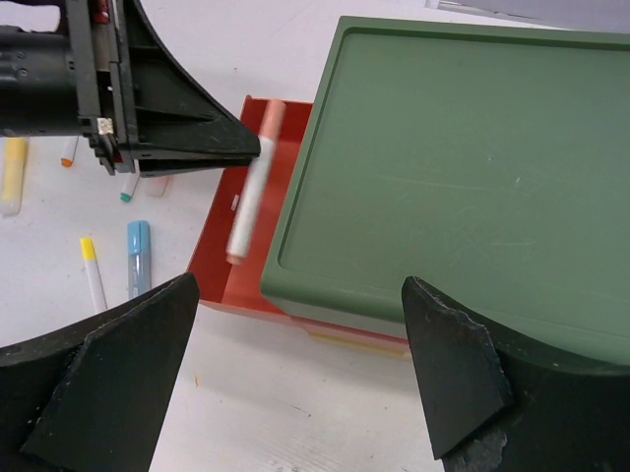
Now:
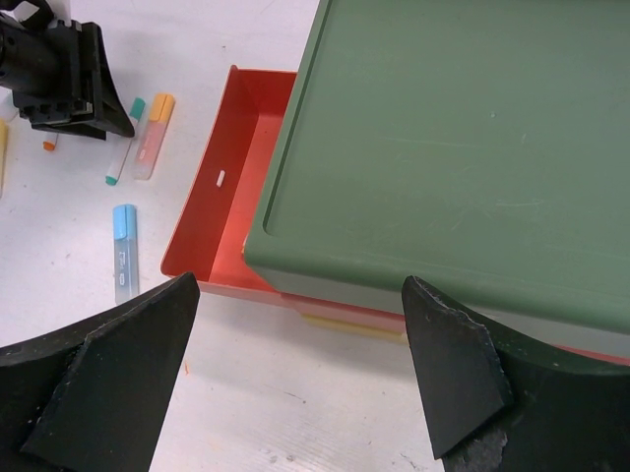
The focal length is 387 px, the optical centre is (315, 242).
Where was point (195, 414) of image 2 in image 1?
[204, 425]
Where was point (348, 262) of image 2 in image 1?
[356, 295]
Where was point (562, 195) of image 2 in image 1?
[551, 237]
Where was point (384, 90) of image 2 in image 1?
[390, 134]
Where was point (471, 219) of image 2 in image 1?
[467, 258]
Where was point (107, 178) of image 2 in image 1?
[122, 195]
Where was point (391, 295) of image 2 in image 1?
[395, 324]
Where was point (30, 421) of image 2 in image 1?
on the gripper
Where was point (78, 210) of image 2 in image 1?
[93, 225]
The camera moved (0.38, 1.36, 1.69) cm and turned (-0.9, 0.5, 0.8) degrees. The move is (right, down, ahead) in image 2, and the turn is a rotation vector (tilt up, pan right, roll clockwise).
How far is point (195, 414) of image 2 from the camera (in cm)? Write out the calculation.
Match in image 1: (204, 425)
Lens distortion: small
With the camera's turn undone = (204, 425) rotated by (0.9, -0.5, -0.8) degrees = (204, 420)
Parallax in x = 204 - 195 = 9 px, too small to triangulate
Estimated depth: about 36.1 cm
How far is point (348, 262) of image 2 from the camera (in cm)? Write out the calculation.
Match in image 1: (356, 295)
Lens distortion: small
With the camera's turn undone = (356, 295) rotated by (0.9, -0.5, -0.8) degrees = (353, 288)
Parallax in y = 288 - 262 = 26 px
Pixels from centre = 288 - 242 = 46 px
Depth = (focal length * move down - pixels from centre * move ahead) / parallax = (387 * 1.36 - 46 * 1.69) / 26 = (526.32 - 77.74) / 26 = 448.58 / 26 = 17.3 cm
